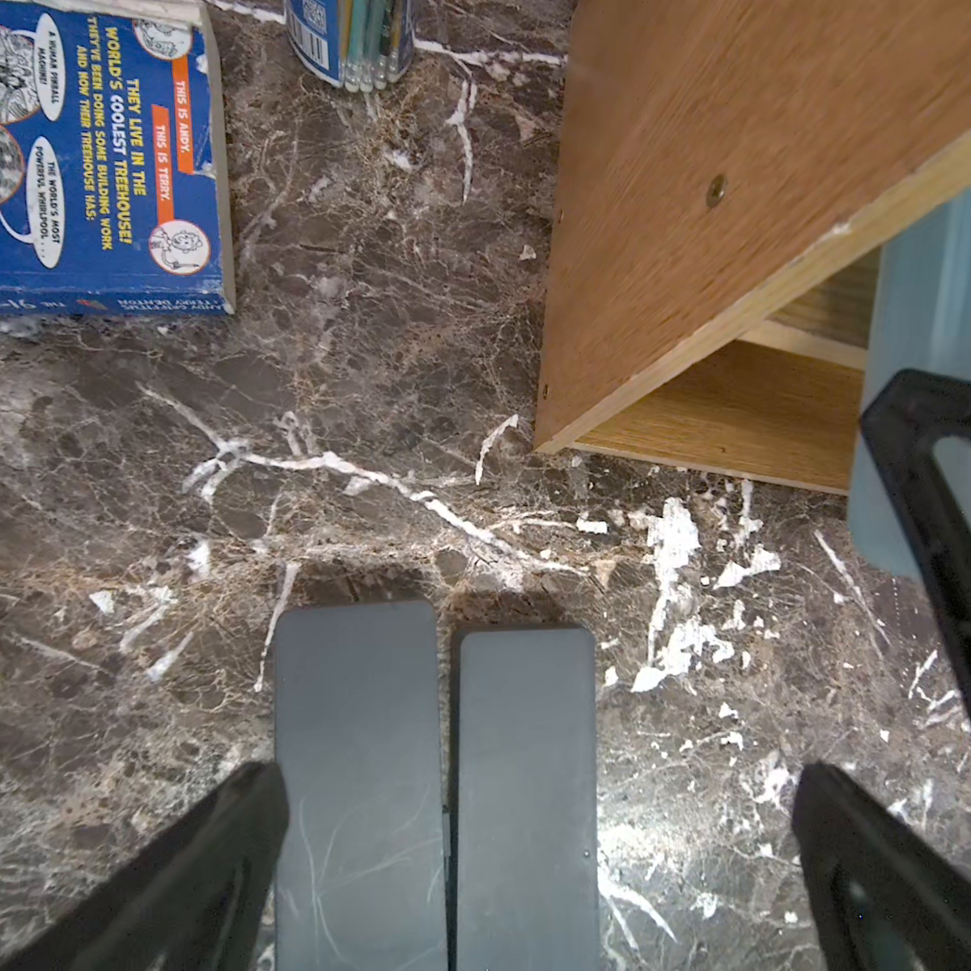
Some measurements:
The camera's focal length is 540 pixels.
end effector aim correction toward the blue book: Left by 21.8 centimetres and up by 10.5 centimetres
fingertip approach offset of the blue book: 19.4 centimetres
